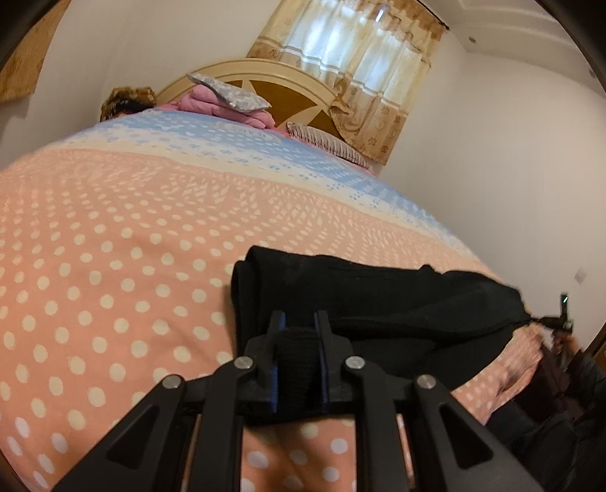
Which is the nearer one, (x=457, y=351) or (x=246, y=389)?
(x=246, y=389)

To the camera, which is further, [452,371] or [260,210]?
[260,210]

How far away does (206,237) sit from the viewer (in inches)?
7.31

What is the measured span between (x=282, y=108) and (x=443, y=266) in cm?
164.5

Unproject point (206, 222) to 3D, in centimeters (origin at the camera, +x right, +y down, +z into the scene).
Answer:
(-8.9, -2.2, 20.6)

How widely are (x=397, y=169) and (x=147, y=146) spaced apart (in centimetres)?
228.7

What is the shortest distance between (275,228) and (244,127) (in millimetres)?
1010

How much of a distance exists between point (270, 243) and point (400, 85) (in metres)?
2.217

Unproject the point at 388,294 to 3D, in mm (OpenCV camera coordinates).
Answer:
(78, 43, 201)

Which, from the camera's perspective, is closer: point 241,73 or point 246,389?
point 246,389

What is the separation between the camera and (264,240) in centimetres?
22.4

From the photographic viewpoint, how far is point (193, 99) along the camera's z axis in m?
0.994

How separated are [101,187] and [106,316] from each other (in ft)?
0.549

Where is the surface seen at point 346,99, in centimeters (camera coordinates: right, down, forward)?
(36.4, -122.5, 166.9)

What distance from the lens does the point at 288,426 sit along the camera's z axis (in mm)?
93

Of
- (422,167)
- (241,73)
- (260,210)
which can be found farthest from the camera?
(422,167)

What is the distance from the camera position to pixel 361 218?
1.471 feet

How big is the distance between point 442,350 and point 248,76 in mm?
1849

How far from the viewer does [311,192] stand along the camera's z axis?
43.4 centimetres

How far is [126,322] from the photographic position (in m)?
0.096

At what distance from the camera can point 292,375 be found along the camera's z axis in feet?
0.279

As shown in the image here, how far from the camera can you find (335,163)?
1088mm

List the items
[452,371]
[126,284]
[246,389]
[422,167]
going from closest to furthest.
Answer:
[246,389]
[126,284]
[452,371]
[422,167]
